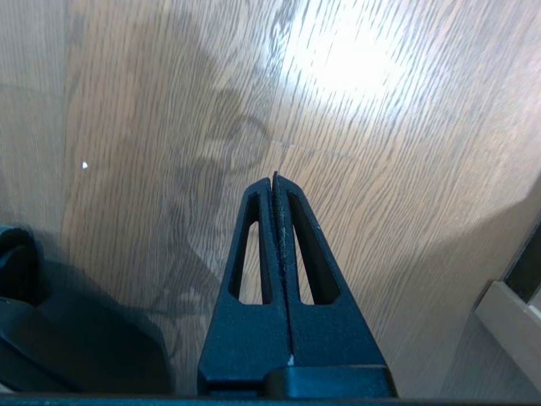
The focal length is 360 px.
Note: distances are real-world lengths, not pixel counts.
> I'm wondering how far the point at (265, 112) is from the point at (115, 263).
311 millimeters
> Determine whether the point at (9, 332) or the point at (115, 263) is closer to the camera.
the point at (9, 332)
> What's the depth of the point at (265, 112) in this frame?
448 millimeters
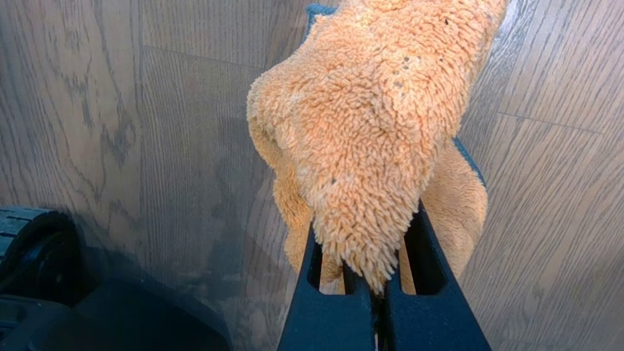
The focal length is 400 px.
> I'm wondering how far the point at (237, 30) is from the point at (38, 137).
269 millimeters
> Determine whether the point at (38, 137) or the point at (152, 273) is closer to the camera.
the point at (38, 137)
> What's the depth of the point at (237, 30) in this frame?
411 millimeters
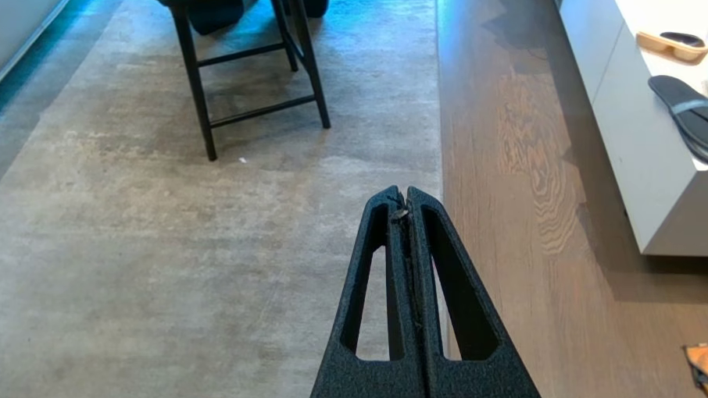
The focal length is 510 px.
> I'm wondering how far the point at (528, 193) is from the point at (87, 126).
1551 millimeters
> Determine whether the point at (160, 390) or the point at (20, 225) is closer to the camera.
the point at (160, 390)
> What's the depth of the point at (87, 126) in this frame?
1850 millimeters
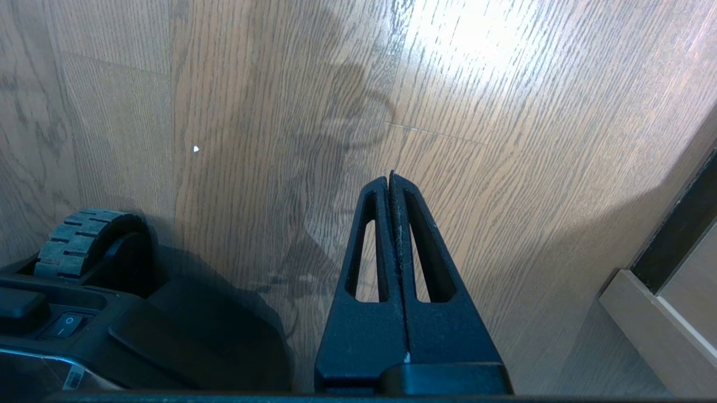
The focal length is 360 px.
> I'm wondering how far the point at (592, 201) is from the point at (550, 377).
300 millimeters
> Determine whether the point at (303, 329) or the point at (227, 148) is closer to the camera.
the point at (227, 148)
> What's the depth of the point at (163, 356) in this frame?
323 millimeters
